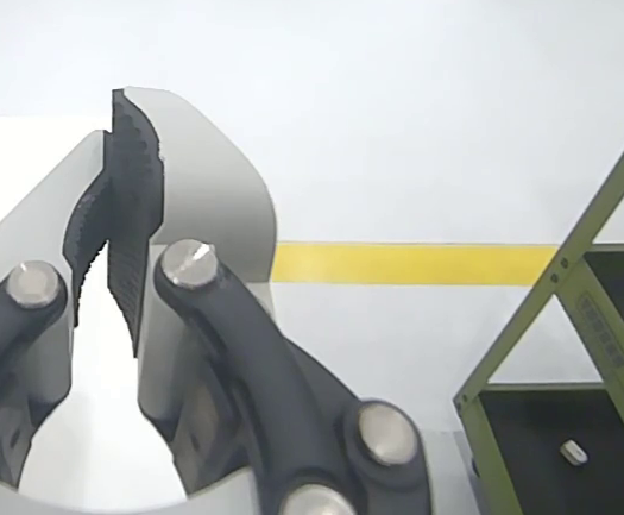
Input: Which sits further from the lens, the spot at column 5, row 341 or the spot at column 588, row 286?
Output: the spot at column 588, row 286
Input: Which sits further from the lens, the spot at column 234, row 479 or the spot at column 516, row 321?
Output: the spot at column 516, row 321
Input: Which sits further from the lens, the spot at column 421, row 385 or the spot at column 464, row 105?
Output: the spot at column 464, row 105
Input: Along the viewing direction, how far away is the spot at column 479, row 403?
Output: 962 mm
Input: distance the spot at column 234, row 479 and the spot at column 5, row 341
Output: 34 mm
